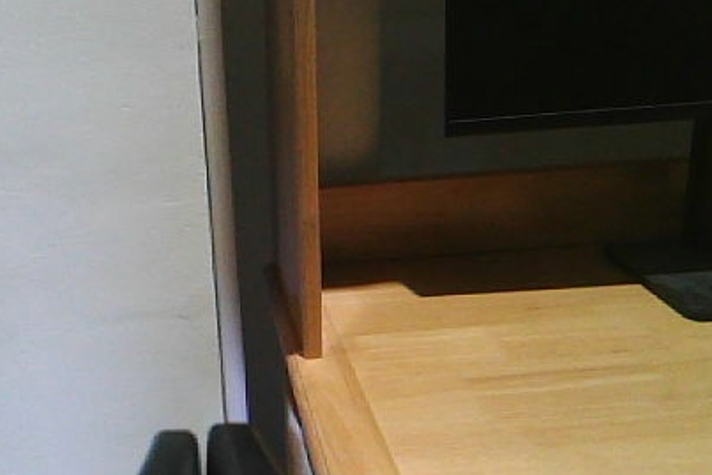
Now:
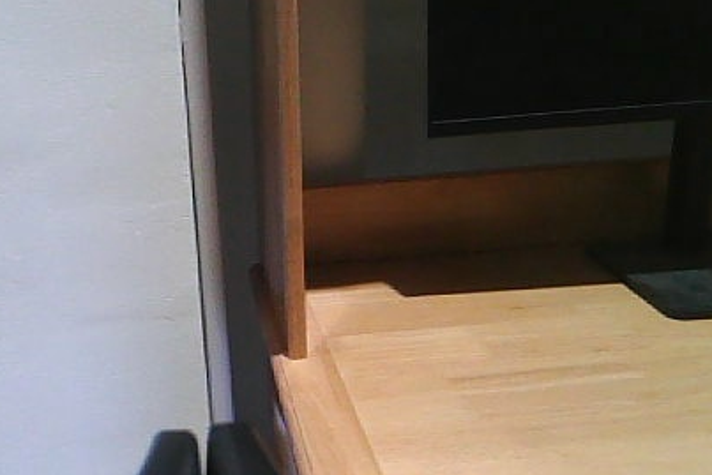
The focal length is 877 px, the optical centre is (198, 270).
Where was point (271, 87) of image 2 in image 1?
[287, 86]
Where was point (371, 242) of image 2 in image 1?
[386, 242]
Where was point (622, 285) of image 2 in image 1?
[640, 286]
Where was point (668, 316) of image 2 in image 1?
[687, 318]
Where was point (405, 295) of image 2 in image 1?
[421, 295]
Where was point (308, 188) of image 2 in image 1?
[324, 186]
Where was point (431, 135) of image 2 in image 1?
[448, 134]
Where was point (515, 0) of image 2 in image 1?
out of view
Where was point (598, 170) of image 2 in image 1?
[615, 170]
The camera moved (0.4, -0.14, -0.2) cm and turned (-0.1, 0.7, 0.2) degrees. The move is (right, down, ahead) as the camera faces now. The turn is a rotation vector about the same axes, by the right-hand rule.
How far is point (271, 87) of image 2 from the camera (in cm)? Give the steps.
In image 1: (287, 86)
Lens distortion: small
Corrected for the turn = (287, 86) rotated by (0.1, -0.7, -0.2) degrees = (276, 84)
Disparity in x = 276 − 271 = 5 px, too small to triangulate
Depth ≈ 68.1 cm
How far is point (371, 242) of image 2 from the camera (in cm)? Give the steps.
In image 1: (386, 242)
Lens distortion: small
Corrected for the turn = (386, 242) rotated by (0.1, -0.7, -0.2) degrees = (375, 240)
Disparity in x = 375 − 371 = 4 px, too small to triangulate
Depth ≈ 88.8 cm
